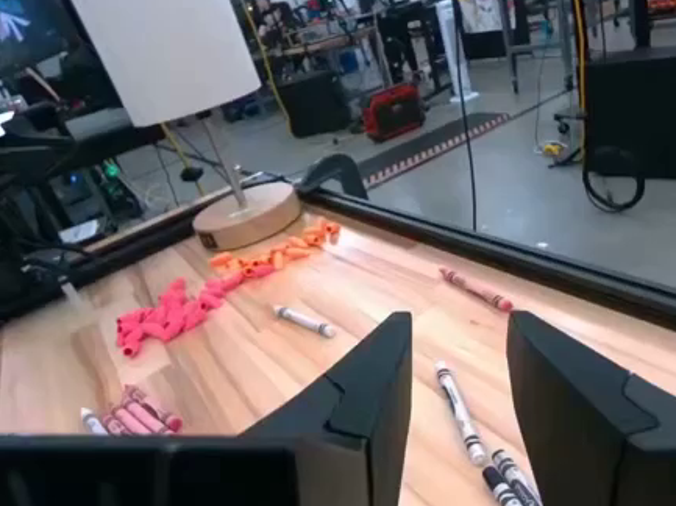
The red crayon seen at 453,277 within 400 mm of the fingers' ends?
Yes.
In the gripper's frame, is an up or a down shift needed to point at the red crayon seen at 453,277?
Down.
